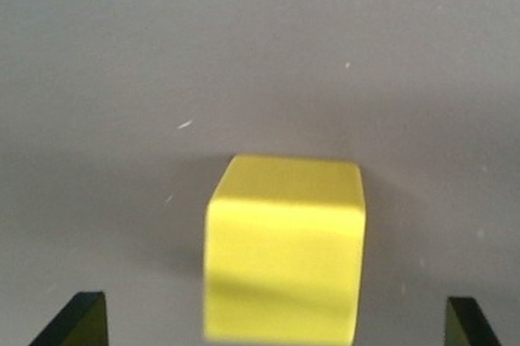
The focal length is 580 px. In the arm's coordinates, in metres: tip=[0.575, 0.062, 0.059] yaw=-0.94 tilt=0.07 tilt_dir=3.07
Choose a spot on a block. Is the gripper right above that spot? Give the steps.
Block: pixel (286, 254)
Going straight down, the gripper lands at: (287, 281)
Error right in the image ≈ 0.000 m
Error up in the image ≈ 0.009 m
Image right, in the arm's axes = (cos(yaw), sin(yaw)) = (cos(-0.94), sin(-0.94)) = (0.590, -0.808)
Image up, in the arm's axes = (-sin(yaw), cos(yaw)) = (0.808, 0.590)
Move = error right × image right + error up × image up = 0.000 × (0.590, -0.808) + 0.009 × (0.808, 0.590) = (0.007, 0.005) m
New position = tip + move = (0.575, 0.062) + (0.007, 0.005) = (0.582, 0.067) m
Length of the move = √(0.007² + 0.005²) = 0.009 m
Lined up (within 0.02 m)? 0.009 < 0.02, so yes
